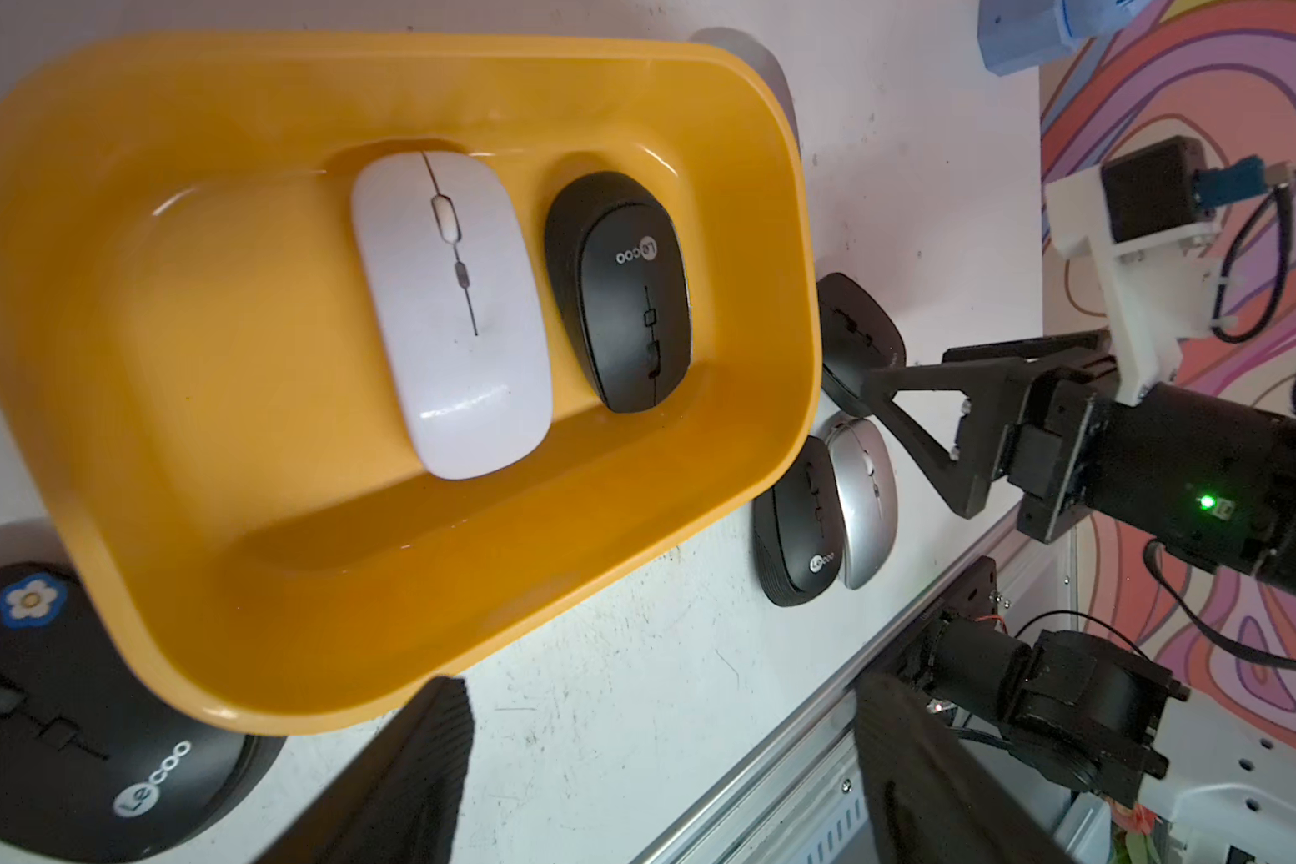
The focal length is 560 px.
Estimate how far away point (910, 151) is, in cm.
38.6
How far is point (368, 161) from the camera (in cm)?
19.5
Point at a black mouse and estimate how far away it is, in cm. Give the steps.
Location: (615, 265)
Opposite edges: (558, 307), (684, 274)
Apparent size = sqrt((684 - 558)^2 + (307 - 274)^2) = 130 px
Actual size ≈ 5.6 cm
Depth = focal length * actual size / apparent size = 560 * 5.6 / 130 = 24.1 cm
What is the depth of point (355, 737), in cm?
21.5
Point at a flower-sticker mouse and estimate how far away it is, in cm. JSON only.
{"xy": [31, 602], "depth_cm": 14.8}
